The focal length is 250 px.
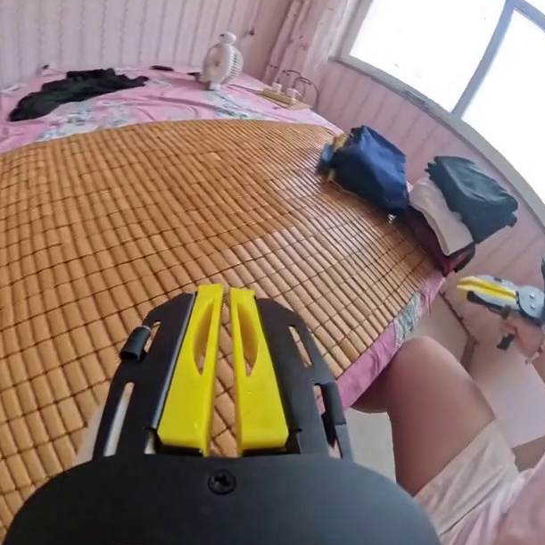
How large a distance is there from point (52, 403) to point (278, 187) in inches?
30.46

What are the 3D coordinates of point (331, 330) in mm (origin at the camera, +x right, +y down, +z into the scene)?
(122, 116, 501)

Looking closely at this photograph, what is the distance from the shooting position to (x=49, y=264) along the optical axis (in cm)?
34.4

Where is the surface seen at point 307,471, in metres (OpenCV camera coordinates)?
(0.010, 0.046, 0.048)

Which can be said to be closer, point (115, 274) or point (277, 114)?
point (115, 274)

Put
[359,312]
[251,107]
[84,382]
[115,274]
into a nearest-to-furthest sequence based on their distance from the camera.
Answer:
[84,382]
[115,274]
[359,312]
[251,107]

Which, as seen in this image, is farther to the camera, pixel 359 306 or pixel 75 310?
pixel 359 306

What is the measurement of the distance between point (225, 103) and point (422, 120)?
5.128ft

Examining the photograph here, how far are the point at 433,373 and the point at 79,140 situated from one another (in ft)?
3.894

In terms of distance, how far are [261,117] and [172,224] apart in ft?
3.230

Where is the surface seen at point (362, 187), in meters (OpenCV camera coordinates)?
(0.341, -0.312, 0.889)

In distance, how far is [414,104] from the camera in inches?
64.40

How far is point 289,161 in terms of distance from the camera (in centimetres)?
92.5

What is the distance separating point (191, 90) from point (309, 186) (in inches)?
39.07

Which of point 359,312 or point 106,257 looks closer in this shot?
point 106,257

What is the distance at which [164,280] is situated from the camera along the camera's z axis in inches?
16.79

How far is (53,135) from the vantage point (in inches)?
22.77

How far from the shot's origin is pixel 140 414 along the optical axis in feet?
0.189

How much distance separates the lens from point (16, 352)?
23.7 cm

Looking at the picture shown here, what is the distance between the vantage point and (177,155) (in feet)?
2.292

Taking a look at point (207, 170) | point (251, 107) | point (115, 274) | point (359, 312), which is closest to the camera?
point (115, 274)

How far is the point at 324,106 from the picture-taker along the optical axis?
215.5cm

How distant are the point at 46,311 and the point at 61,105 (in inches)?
43.41
